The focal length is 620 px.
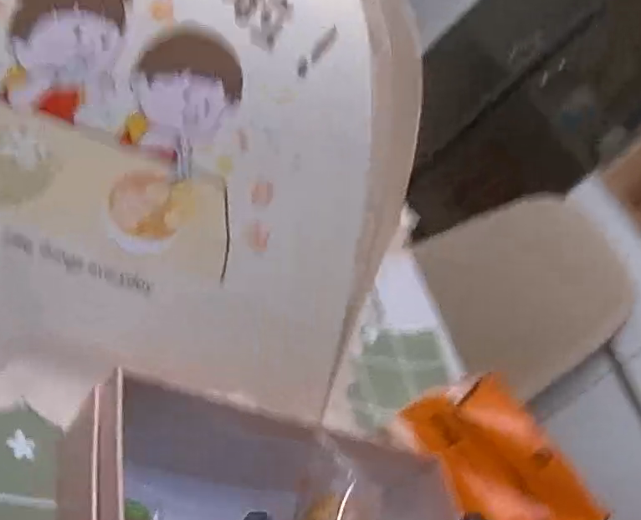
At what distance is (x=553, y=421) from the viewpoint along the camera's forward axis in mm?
1179

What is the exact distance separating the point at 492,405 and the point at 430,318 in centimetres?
22.5

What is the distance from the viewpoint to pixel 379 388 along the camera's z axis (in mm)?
467

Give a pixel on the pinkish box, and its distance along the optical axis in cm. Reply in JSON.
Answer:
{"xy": [110, 493], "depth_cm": 19.9}

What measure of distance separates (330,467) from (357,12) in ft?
0.822

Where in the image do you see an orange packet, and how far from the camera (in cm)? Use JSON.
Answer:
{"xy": [495, 468], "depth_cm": 39.5}

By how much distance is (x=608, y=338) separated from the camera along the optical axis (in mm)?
1089

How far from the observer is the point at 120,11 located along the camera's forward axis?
265mm

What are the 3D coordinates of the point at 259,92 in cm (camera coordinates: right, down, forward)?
(-3.1, -8.6, 30.9)

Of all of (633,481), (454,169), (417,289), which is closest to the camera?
(417,289)

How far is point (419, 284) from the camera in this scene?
666 millimetres

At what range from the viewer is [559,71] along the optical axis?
5.058 feet

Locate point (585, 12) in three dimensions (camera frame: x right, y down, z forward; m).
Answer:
(0.699, -0.711, 1.520)

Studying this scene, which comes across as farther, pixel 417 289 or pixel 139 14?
pixel 417 289

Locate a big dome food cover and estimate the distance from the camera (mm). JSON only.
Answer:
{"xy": [52, 117], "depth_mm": 260}

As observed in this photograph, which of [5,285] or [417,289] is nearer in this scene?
[5,285]

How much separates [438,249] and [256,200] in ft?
3.457

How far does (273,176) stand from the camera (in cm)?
32.2

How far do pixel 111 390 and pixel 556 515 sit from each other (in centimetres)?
31.0

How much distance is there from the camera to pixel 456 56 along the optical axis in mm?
1847
